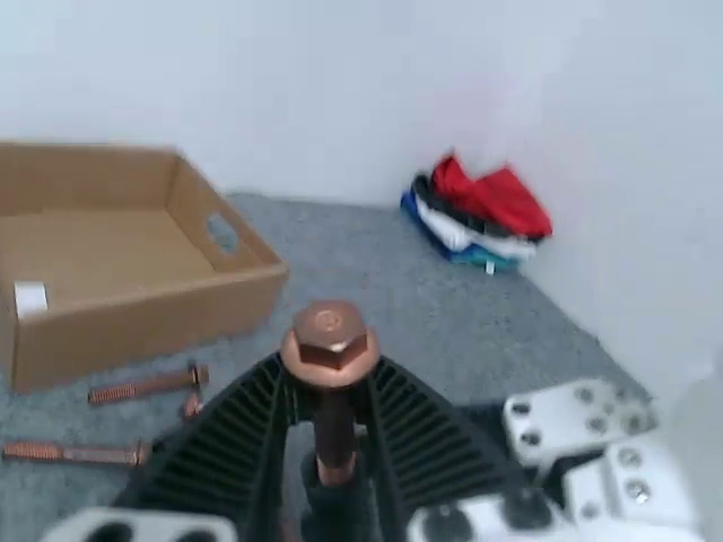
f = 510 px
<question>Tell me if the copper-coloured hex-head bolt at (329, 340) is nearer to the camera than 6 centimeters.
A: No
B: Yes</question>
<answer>A</answer>
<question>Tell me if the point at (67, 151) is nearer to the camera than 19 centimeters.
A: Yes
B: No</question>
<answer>B</answer>
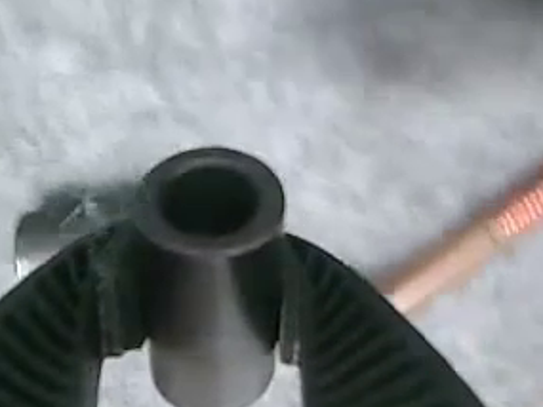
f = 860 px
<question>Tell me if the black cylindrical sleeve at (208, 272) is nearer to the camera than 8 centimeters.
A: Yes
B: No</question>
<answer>B</answer>
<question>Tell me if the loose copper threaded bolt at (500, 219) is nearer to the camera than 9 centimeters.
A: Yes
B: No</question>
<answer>B</answer>
